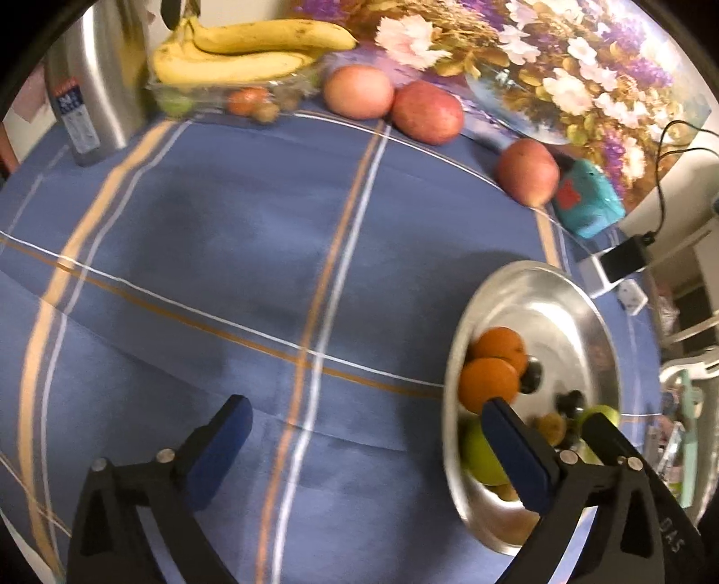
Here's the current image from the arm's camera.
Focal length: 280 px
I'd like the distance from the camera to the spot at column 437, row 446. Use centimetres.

It's about 15.7 cm away.

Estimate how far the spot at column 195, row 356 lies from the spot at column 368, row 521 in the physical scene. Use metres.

Roughly 0.141 m in a straight line.

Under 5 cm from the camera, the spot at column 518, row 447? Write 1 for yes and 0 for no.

0

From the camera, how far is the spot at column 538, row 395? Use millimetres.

190 mm.

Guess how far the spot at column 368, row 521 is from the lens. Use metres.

I'd say 0.131 m.

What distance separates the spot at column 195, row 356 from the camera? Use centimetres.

The spot at column 195, row 356 sits about 13.8 cm away.

